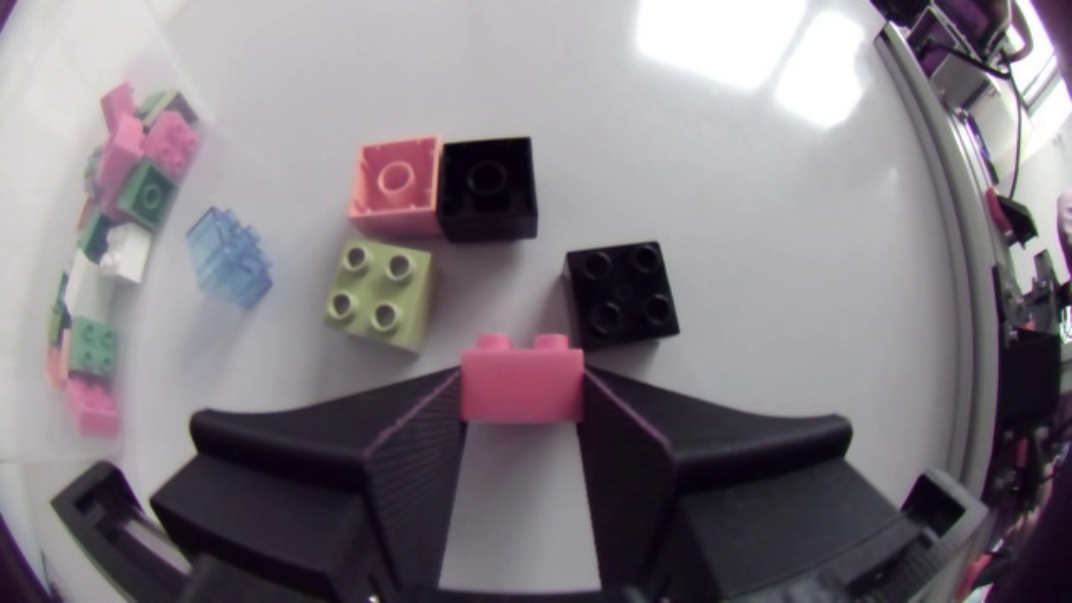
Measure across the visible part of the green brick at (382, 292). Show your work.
True size ≈ 3.0 cm
Opposite edges: (369, 338), (396, 246)
Size in the image = √((396 - 369)² + (338 - 246)²) = 96 px
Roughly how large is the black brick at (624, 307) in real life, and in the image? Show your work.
True size ≈ 3.1 cm
Opposite edges: (614, 246), (630, 342)
Size in the image = √((630 - 614)² + (342 - 246)²) = 97 px
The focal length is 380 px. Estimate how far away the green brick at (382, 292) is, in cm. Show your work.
Distance = focal length · true size / size in the image = 380 · 3.0 / 96 = 11.9 cm
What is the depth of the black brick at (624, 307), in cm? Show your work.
Distance = focal length · true size / size in the image = 380 · 3.1 / 97 = 12.1 cm
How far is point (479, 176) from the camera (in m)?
0.127
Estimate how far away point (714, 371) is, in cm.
12.3
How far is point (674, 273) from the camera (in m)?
0.135
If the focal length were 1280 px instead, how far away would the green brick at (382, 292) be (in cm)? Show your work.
Distance = focal length · true size / size in the image = 1280 · 3.0 / 96 = 40.0 cm
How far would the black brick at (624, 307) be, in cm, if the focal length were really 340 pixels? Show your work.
Distance = focal length · true size / size in the image = 340 · 3.1 / 97 = 10.9 cm
